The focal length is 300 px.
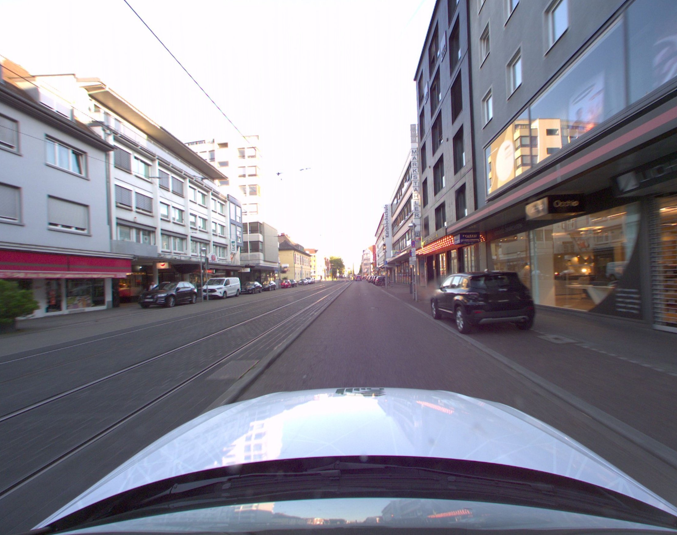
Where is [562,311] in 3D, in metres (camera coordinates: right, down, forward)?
(7.25, 1.42, 9.20)

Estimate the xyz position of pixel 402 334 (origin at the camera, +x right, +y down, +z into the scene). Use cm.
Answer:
(163, 170, 747)

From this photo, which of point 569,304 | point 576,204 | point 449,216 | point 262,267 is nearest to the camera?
point 576,204

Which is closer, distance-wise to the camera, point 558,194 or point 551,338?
point 551,338

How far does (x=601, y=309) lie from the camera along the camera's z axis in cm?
759

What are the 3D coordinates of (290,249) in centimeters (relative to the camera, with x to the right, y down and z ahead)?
(-1202, -443, 7624)

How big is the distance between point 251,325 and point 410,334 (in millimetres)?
4838

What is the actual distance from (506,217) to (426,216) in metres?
16.1

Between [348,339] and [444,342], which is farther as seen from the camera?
[348,339]

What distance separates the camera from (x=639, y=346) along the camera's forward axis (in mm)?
5131

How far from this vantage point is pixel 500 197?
31.8 ft

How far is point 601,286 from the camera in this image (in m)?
8.49

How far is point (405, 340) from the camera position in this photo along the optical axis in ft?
22.1

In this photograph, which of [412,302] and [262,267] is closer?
[412,302]

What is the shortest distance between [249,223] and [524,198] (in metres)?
49.4

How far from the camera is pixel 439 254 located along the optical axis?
2421cm

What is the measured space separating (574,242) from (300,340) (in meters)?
15.4

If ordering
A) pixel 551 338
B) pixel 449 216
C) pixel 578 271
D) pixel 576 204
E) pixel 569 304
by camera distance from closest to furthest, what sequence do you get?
pixel 551 338, pixel 576 204, pixel 569 304, pixel 578 271, pixel 449 216

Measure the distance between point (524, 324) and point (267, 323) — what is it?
7330 millimetres

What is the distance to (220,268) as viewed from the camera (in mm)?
36235

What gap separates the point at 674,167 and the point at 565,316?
466 centimetres

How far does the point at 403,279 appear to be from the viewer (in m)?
43.0

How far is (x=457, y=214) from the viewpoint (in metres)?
18.6
